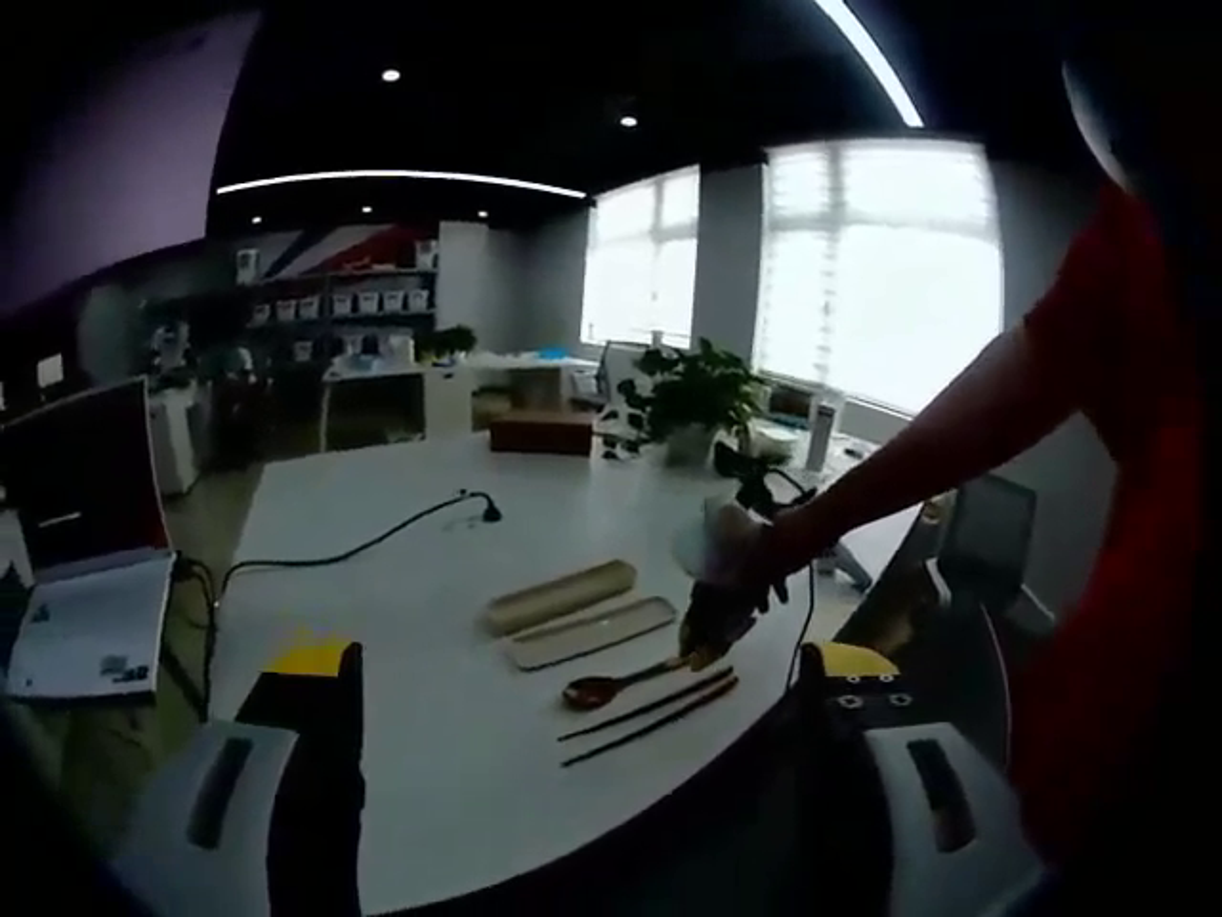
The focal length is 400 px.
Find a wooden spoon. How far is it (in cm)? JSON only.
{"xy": [592, 692], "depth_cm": 39.2}
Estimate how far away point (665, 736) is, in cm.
34.8
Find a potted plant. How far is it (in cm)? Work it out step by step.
Location: (701, 392)
Endpoints: (616, 389), (758, 412)
Span in pixels = sqrt((758 - 616)**2 + (412 - 389)**2) = 144 px
True span ~ 42.7 cm
Distance from the camera = focal length * true span / span in pixels = 400 * 42.7 / 144 = 118.6 cm
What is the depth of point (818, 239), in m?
2.260
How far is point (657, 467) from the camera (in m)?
1.150
